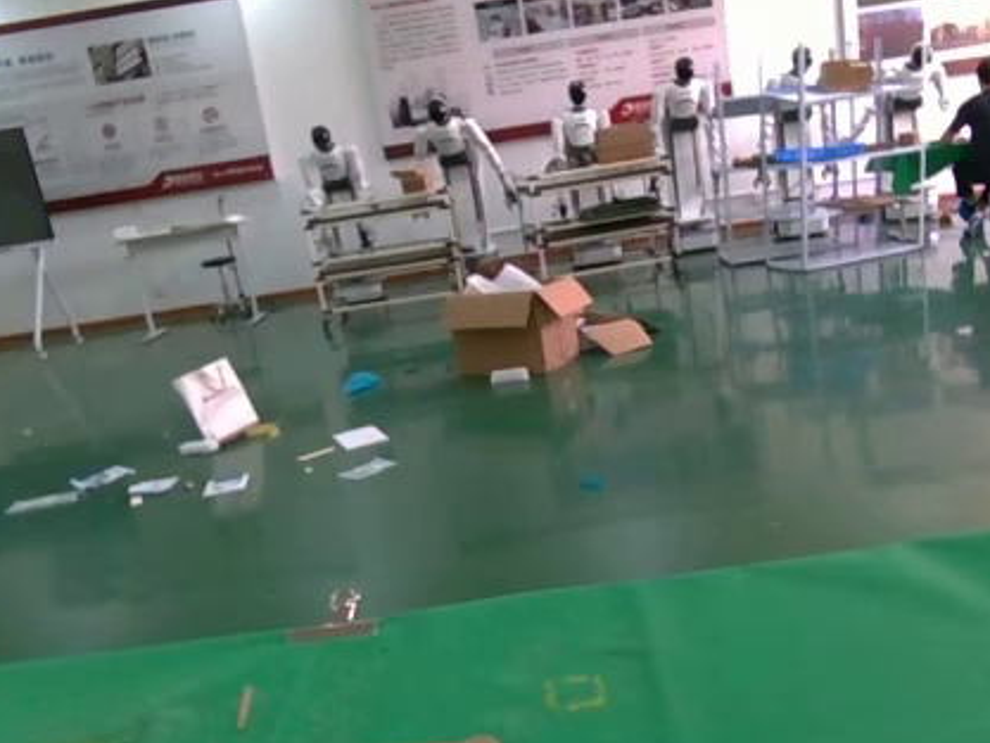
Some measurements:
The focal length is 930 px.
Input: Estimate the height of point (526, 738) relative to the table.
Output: It's 0 millimetres up.
